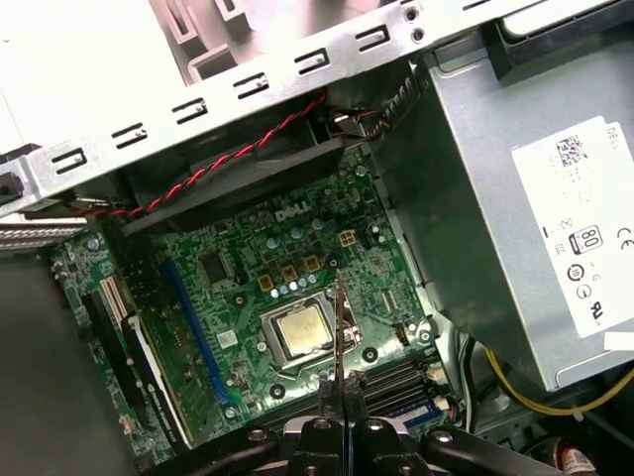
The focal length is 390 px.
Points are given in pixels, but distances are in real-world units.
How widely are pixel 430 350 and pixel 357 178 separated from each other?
0.463 ft

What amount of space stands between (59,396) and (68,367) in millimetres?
22

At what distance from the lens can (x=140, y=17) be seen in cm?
29.2

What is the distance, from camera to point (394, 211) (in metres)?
0.298

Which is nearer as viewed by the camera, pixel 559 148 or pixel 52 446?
pixel 559 148

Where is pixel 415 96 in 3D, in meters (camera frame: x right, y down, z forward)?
(0.042, -0.062, 0.165)

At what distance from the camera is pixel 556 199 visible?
5.87 inches

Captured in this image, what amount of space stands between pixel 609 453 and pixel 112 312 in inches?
13.89

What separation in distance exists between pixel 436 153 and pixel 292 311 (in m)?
0.163

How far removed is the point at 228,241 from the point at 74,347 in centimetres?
13.6

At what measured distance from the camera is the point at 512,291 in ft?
0.495

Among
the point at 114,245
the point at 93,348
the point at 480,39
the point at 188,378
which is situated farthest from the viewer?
the point at 93,348

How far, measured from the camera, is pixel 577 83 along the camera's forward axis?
147 millimetres

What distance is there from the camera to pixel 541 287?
15.1 centimetres

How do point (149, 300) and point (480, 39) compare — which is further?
point (149, 300)

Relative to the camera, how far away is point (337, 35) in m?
0.130

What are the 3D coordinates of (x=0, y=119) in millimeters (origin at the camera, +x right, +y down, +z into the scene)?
(-241, -93, 294)

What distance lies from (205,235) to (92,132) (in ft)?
0.537

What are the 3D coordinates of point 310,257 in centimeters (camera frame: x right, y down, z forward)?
(-0.5, 1.1, 28.4)

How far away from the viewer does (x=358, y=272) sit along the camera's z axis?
292 millimetres

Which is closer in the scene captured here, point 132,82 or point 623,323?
point 623,323

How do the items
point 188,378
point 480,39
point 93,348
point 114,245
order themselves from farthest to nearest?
1. point 93,348
2. point 188,378
3. point 114,245
4. point 480,39

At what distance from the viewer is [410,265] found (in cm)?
29.8
